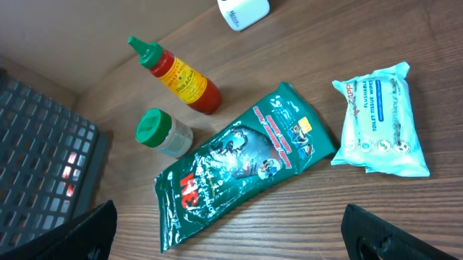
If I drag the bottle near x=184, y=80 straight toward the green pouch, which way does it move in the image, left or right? right
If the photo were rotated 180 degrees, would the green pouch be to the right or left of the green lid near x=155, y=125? left
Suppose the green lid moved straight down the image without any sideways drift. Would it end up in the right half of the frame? no
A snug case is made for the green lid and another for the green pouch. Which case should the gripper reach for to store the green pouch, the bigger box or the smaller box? the bigger box
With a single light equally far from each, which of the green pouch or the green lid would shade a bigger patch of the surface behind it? the green pouch
